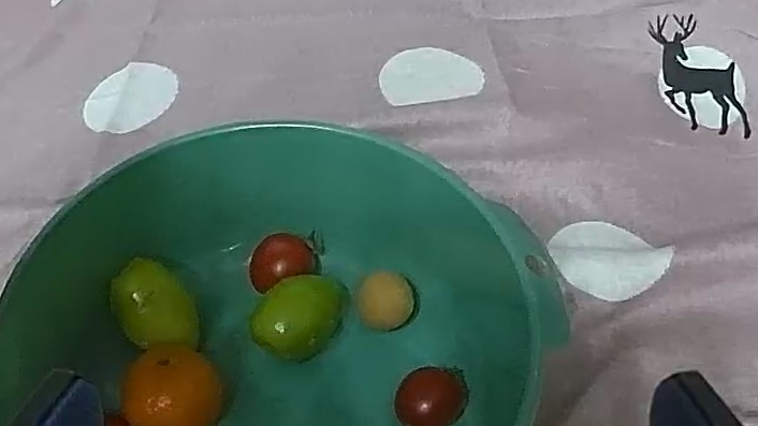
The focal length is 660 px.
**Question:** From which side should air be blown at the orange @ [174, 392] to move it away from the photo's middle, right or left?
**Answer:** right

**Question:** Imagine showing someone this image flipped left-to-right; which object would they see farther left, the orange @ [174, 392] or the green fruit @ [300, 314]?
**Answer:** the green fruit

